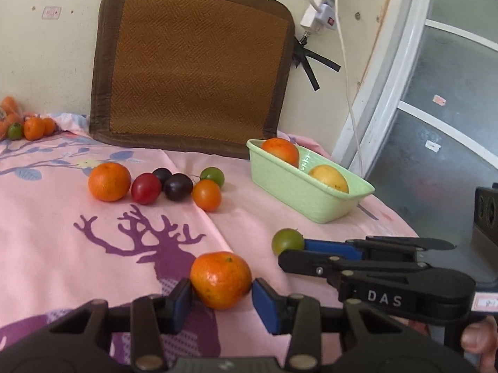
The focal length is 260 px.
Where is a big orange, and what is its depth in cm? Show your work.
Pixel: (220, 276)
Opposite edges: (205, 253), (237, 302)
Size in pixels = √((237 - 205)² + (302 - 253)²) = 59 px
True size ≈ 3.5 cm
Distance = focal length · true size / size in pixels = 260 · 3.5 / 59 = 15.4 cm
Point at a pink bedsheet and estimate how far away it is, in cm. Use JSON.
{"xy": [28, 246], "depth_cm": 15.1}
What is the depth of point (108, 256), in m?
0.174
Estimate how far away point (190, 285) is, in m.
0.149
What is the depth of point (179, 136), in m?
0.428
